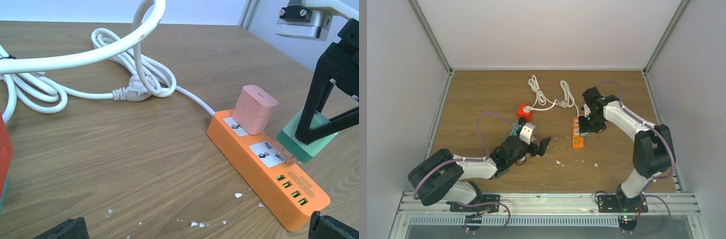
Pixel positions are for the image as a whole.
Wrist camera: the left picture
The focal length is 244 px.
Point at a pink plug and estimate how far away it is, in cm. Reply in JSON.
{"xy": [254, 109], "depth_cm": 27.1}
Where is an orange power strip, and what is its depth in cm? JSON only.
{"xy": [266, 165], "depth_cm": 25.6}
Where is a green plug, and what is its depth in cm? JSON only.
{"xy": [305, 151], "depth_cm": 23.9}
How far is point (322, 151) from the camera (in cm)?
36.0
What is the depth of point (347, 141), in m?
0.401
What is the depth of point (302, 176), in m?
0.259
